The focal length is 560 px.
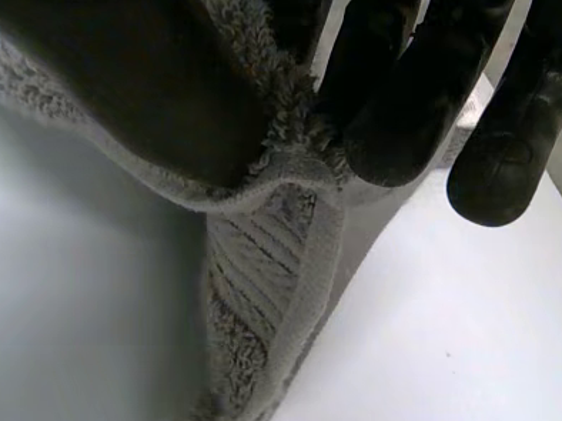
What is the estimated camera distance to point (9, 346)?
0.156 meters

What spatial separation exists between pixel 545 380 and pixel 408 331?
0.381ft

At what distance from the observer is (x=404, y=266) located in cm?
29.6

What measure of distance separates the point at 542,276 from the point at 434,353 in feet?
0.595

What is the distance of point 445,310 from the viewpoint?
296 mm

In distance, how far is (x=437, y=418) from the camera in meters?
0.239

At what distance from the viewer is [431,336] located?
0.902 ft

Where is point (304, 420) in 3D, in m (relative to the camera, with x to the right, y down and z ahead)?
(0.008, 0.075, 0.198)

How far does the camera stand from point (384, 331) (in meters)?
0.254

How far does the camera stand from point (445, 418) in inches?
9.54

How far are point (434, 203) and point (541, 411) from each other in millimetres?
137

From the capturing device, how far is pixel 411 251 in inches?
12.11

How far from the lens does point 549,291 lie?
397 millimetres

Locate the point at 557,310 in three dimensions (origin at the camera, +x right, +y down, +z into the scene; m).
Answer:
(0.197, 0.071, 0.387)

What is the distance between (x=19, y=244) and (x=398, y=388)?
0.519ft

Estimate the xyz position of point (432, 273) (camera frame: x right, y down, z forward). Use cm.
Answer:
(8.5, 3.5, 31.0)
